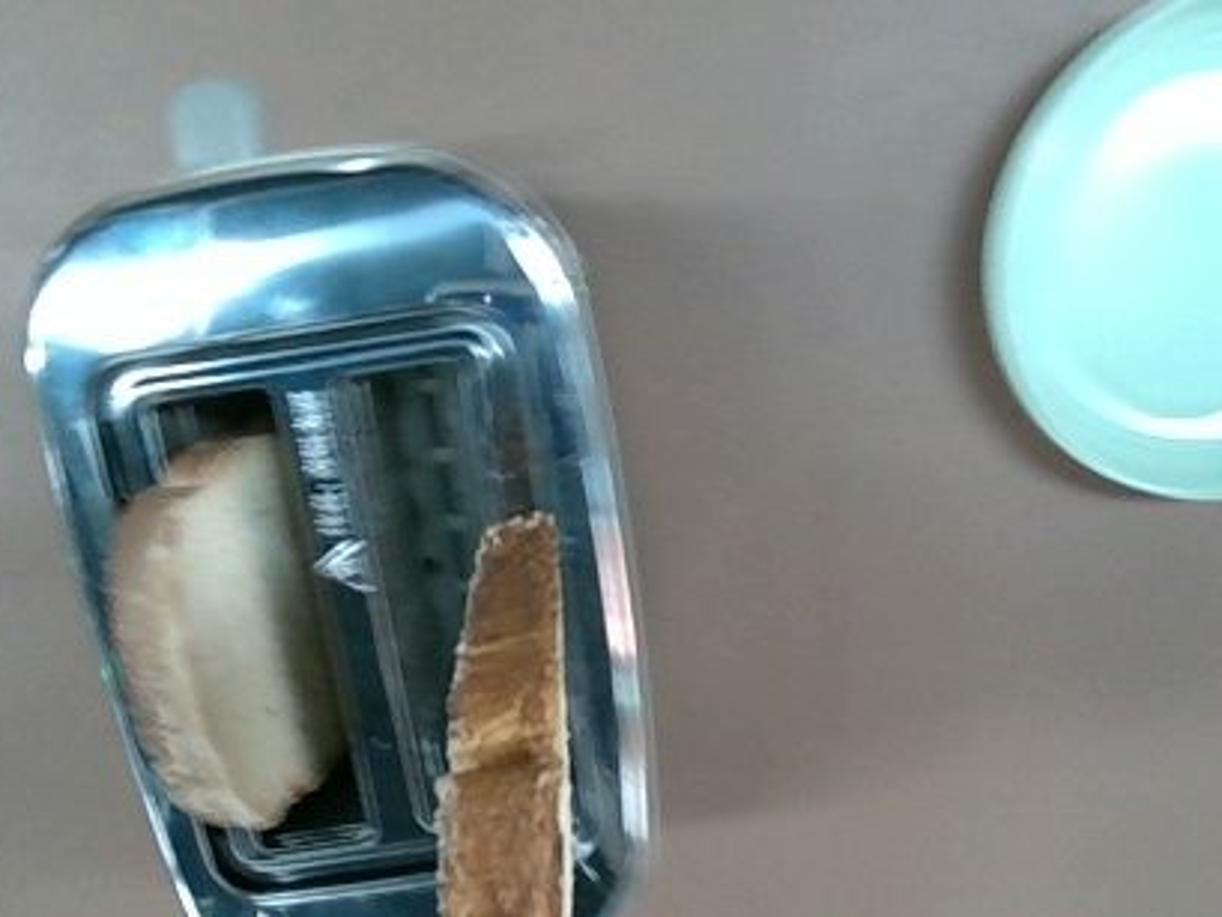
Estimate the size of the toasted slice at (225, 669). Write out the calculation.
Actual size ≈ 10.4 cm
Edges: (181, 454), (259, 828)
Apparent size = √((259 - 181)² + (828 - 454)²) = 382 px
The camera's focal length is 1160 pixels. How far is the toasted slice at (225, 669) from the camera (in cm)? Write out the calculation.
Depth = focal length × actual size / apparent size = 1160 × 10.4 / 382 = 31.6 cm
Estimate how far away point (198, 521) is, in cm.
30.0
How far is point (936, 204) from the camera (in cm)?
47.0
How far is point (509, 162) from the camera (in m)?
0.462
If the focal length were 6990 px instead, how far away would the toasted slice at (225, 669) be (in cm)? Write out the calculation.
Depth = focal length × actual size / apparent size = 6990 × 10.4 / 382 = 190.3 cm
